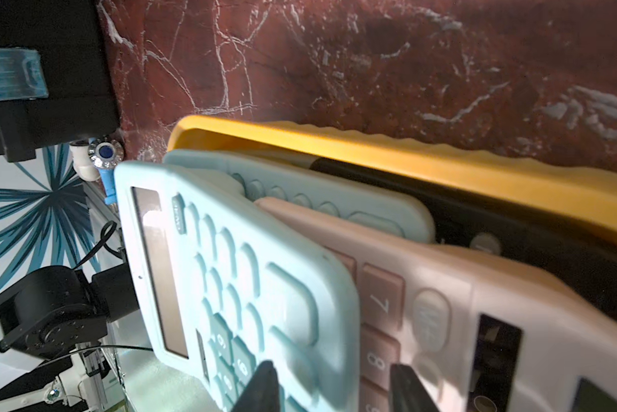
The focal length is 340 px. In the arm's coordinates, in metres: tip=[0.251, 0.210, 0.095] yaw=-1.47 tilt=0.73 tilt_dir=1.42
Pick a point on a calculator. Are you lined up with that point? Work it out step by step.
Calculator: at (246, 295)
Going straight down, the gripper lands at: (333, 382)
Error right in the picture ≈ -0.038 m
Error up in the picture ≈ 0.010 m
Picture right, in the arm's axes = (cos(yaw), sin(yaw)) = (cos(-1.47), sin(-1.47)) = (0.101, -0.995)
Picture up, in the arm's axes = (-sin(yaw), cos(yaw)) = (0.995, 0.101)
Move = error right × picture right + error up × picture up = -0.038 × (0.101, -0.995) + 0.010 × (0.995, 0.101) = (0.006, 0.039) m
New position = tip + move = (0.251, 0.210) + (0.006, 0.039) = (0.257, 0.249) m
Length of the move = √(0.006² + 0.039²) = 0.039 m
Lined up (within 0.02 m)? 0.039 ≥ 0.02, so no
